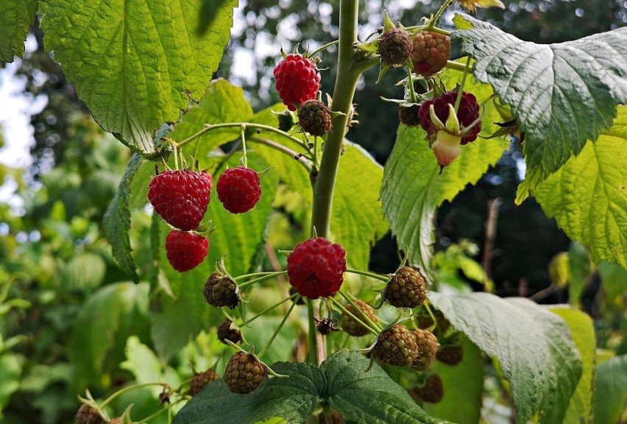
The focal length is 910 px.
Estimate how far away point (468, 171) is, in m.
0.338
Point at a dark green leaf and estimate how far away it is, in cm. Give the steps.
Position in the image: (122, 221)
Edges: (122, 269), (134, 154)
Apparent size = √((134 - 122)² + (269 - 154)²) = 116 px
Actual size ≈ 4.0 cm
Distance = focal length × actual size / apparent size = 910 × 4.0 / 116 = 31.4 cm
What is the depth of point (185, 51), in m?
0.257
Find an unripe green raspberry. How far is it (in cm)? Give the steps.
Position in the image: (396, 346)
Edges: (370, 350), (417, 345)
Apparent size = √((417 - 370)² + (350 - 345)²) = 47 px
Actual size ≈ 1.4 cm
Distance = focal length × actual size / apparent size = 910 × 1.4 / 47 = 27.1 cm
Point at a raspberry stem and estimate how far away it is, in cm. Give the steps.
Position in the image: (278, 327)
Edges: (260, 358), (299, 294)
Apparent size = √((299 - 260)² + (358 - 294)²) = 75 px
Actual size ≈ 2.2 cm
Distance = focal length × actual size / apparent size = 910 × 2.2 / 75 = 26.7 cm
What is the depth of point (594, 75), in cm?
23.5
